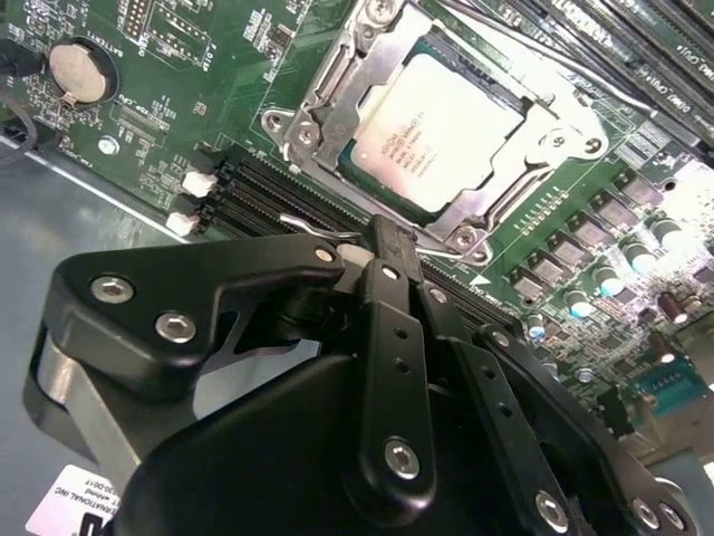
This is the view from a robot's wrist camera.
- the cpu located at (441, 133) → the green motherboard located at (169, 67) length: 0.10 metres
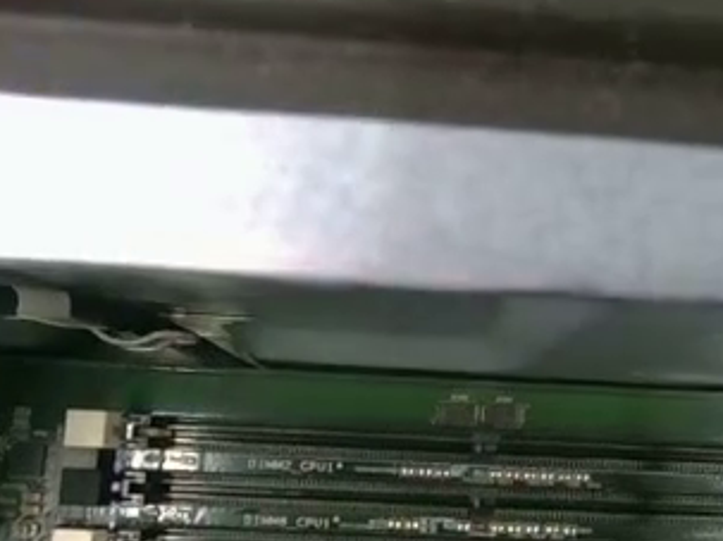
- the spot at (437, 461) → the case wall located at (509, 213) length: 0.15 metres
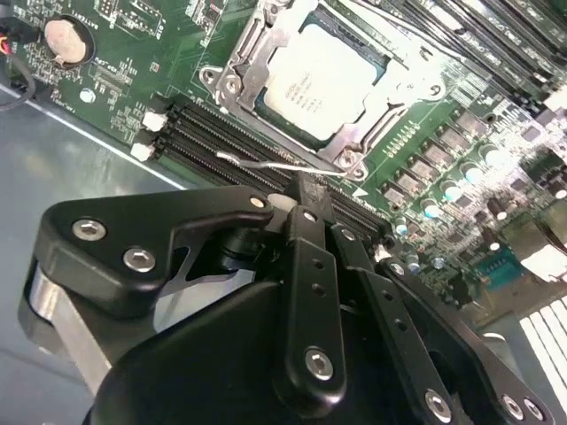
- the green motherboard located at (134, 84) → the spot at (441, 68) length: 0.15 metres
